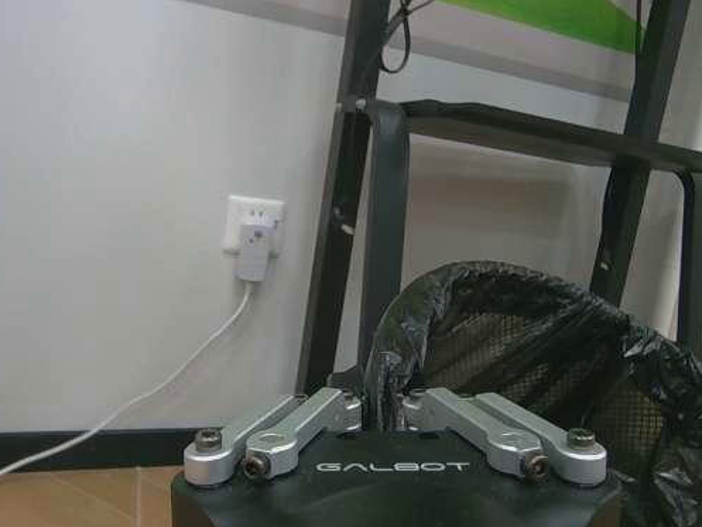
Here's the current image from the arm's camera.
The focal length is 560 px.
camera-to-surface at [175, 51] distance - 0.76 m
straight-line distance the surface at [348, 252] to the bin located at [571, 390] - 0.48 m
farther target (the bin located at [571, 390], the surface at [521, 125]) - The surface at [521, 125]
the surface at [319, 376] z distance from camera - 0.78 m
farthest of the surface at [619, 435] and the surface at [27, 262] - The surface at [27, 262]
